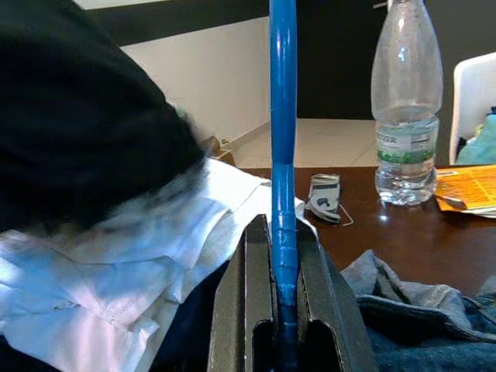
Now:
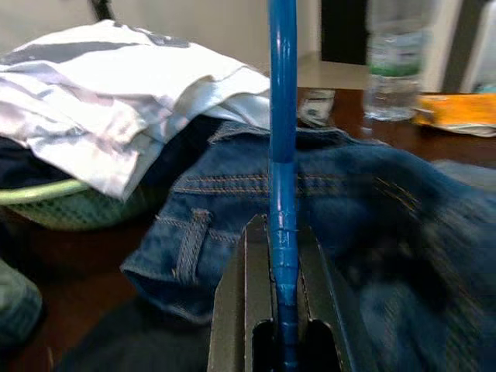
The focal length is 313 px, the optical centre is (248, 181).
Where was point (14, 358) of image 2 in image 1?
out of view
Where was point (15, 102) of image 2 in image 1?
out of view
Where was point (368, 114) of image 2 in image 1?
[380, 197]
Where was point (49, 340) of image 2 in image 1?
out of view
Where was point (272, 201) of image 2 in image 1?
on the gripper
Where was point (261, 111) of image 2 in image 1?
hidden
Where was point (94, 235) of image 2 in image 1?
out of view
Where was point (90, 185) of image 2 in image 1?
out of view
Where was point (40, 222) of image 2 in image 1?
out of view
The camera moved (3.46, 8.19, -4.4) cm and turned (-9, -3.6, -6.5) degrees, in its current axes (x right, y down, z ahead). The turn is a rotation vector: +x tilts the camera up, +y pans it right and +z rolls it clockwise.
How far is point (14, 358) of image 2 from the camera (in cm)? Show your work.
Same point in image 1: out of view, so can't triangulate
Depth by eye: about 23.7 cm
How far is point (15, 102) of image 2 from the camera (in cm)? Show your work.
Same point in image 1: out of view, so can't triangulate
Depth by eye: about 29.3 cm
